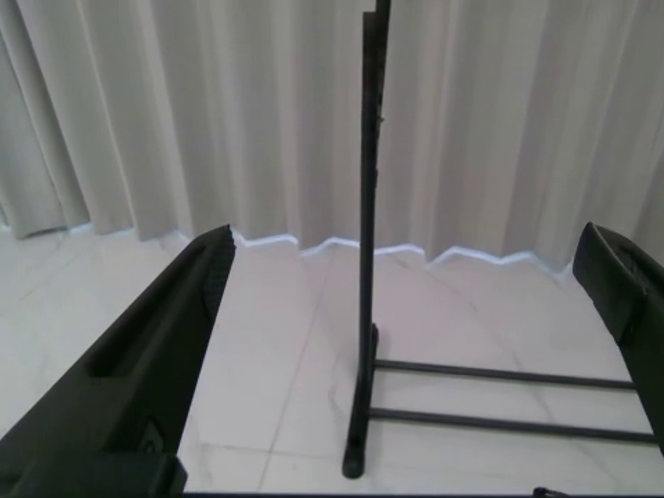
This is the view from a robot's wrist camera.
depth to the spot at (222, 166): 1.5 metres
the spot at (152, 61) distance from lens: 1.3 metres
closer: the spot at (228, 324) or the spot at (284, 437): The spot at (284, 437)
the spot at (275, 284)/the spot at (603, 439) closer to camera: The spot at (603, 439)
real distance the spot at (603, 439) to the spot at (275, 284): 0.9 metres
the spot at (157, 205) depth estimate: 1.5 metres
